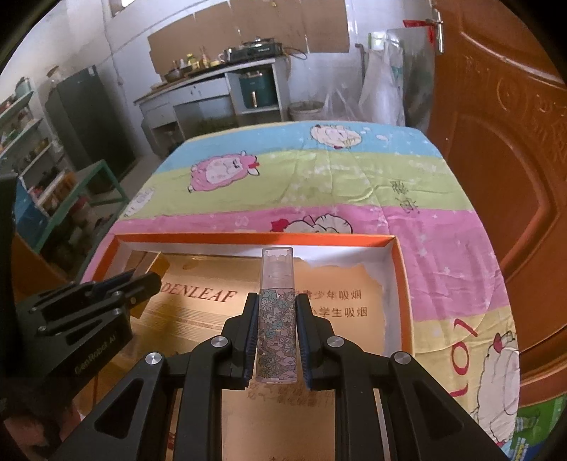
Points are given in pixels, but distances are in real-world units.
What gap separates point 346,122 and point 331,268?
1.103 feet

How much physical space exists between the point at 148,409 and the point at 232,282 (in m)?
0.145

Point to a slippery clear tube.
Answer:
[277,319]

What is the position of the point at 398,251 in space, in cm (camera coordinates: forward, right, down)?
(14.3, 8.6, 0.7)

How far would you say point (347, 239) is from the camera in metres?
0.162

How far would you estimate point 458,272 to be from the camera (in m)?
0.154

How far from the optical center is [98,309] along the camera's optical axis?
0.291 feet

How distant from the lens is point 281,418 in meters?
0.109

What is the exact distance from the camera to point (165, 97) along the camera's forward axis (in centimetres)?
122.2

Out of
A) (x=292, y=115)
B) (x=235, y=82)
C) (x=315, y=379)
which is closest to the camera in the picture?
(x=315, y=379)

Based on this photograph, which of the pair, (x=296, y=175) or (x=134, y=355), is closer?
(x=134, y=355)

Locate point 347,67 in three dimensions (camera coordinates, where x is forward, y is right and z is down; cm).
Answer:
(125.3, 52.8, -137.5)

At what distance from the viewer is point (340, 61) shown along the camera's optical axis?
1230mm

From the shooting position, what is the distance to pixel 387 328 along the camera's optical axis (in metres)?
0.135

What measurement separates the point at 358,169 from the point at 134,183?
227.3cm

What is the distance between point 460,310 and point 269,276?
6.49 inches

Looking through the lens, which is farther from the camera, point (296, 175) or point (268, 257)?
point (296, 175)

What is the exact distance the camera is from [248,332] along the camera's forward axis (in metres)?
0.084
